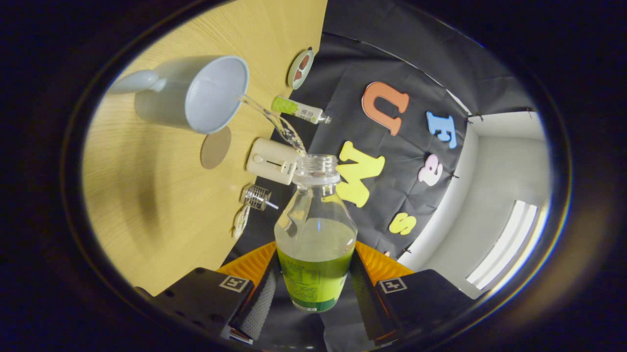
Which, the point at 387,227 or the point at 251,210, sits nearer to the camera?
the point at 251,210

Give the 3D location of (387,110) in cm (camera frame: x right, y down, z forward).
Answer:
(38.1, -43.0, 72.4)

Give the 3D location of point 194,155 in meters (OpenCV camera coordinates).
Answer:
(-0.231, -0.051, 0.225)

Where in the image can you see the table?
(147, 205)

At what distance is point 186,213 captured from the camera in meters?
0.237

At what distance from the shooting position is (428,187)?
0.928 m

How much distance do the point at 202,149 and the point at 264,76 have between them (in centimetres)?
29.7

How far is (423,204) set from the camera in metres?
0.960

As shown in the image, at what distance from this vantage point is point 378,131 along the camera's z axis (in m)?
0.761

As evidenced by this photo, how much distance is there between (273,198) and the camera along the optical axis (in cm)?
78.8

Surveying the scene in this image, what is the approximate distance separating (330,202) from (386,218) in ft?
3.268

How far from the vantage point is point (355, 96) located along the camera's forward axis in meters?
0.677

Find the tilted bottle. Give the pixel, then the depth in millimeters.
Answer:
[316,234], 89 millimeters

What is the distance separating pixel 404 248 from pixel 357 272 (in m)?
1.375

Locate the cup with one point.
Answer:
(196,93)

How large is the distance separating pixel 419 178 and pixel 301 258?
3.450 feet

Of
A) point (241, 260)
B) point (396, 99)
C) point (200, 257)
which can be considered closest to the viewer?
point (241, 260)

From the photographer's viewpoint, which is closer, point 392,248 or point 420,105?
point 420,105

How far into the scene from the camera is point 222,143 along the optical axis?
32.3 cm

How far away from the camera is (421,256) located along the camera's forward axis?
3.876ft
